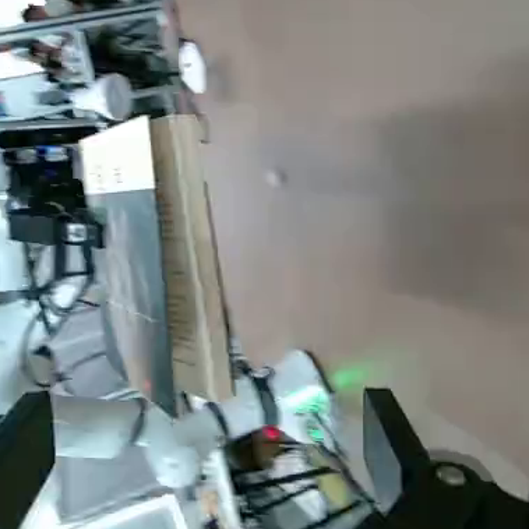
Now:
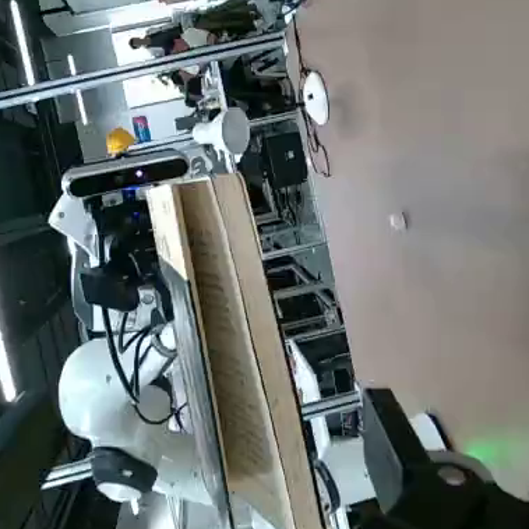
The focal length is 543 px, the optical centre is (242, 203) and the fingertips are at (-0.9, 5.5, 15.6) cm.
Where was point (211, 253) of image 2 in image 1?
[164, 176]
